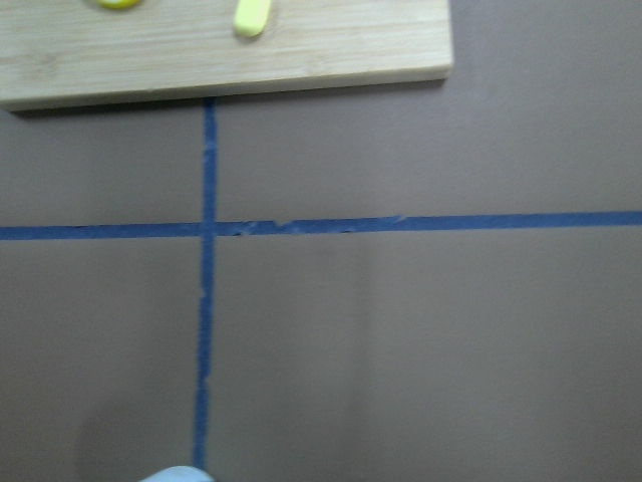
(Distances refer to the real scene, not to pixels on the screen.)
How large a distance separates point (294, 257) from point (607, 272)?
0.213 meters

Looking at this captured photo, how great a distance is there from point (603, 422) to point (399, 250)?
172 millimetres

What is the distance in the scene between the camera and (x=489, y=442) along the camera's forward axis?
30.3cm

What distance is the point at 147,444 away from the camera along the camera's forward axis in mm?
313

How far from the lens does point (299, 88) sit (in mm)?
336

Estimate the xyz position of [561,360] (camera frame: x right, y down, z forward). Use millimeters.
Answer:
(159, 81, 308)

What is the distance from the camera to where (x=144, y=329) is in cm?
32.4

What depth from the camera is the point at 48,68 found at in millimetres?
336

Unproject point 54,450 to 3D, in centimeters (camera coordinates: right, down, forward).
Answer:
(-18.3, 14.4, 31.6)

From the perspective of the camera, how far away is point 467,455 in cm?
30.3

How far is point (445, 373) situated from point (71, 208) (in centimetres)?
28.9

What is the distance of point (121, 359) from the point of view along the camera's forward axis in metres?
0.322

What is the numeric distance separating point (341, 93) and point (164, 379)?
238mm

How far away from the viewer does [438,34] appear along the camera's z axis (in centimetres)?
32.7

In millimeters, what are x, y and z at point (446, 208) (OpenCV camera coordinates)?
(87, -22, 324)

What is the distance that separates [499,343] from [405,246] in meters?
0.090

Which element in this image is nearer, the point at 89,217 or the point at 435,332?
the point at 435,332

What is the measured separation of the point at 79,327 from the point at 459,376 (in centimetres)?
26.5

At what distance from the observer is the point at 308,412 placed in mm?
311

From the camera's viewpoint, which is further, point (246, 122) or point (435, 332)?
point (246, 122)
